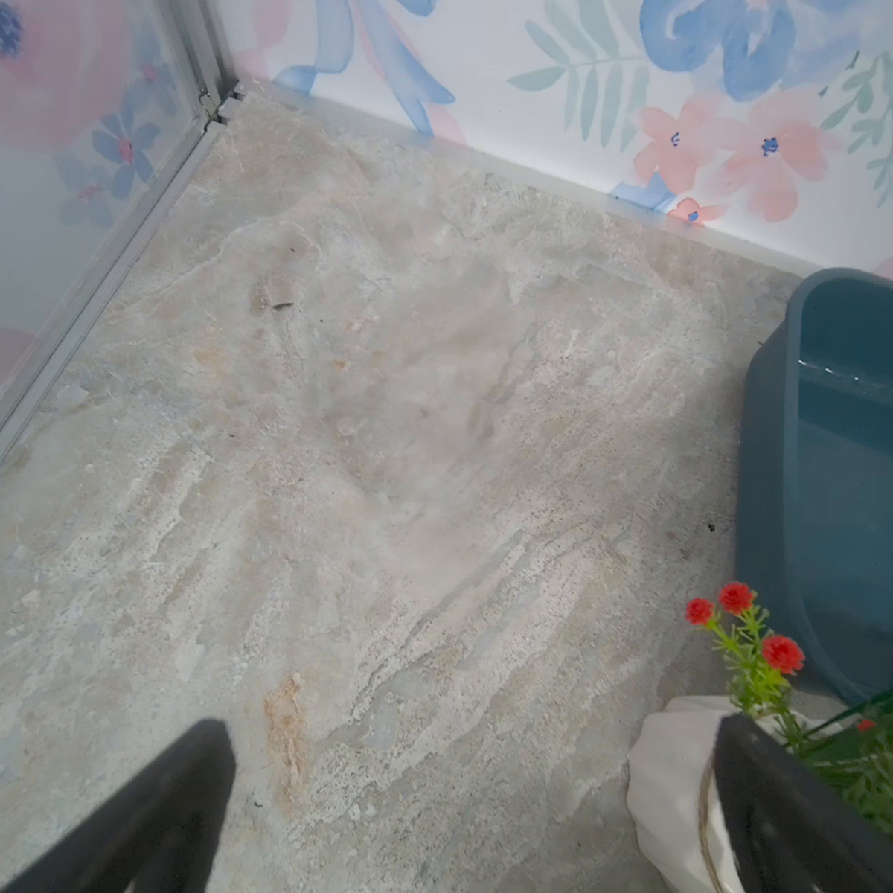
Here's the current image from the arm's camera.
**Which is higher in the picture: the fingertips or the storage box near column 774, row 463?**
The storage box near column 774, row 463.

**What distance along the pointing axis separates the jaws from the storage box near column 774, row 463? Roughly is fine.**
18 cm.

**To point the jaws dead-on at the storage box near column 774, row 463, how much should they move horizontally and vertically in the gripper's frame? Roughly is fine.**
Right by 16 cm, down by 4 cm.

